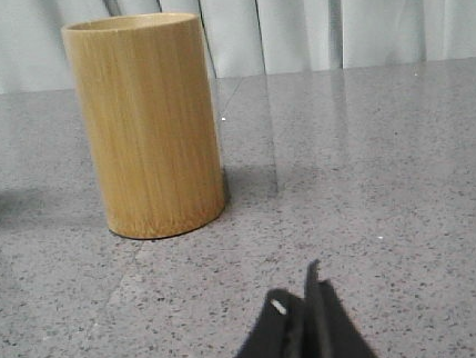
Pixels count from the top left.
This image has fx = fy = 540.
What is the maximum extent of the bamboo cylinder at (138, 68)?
14.9 centimeters.
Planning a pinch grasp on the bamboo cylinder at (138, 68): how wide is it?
7.6 centimeters.
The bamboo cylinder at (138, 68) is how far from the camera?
30.8 centimeters.
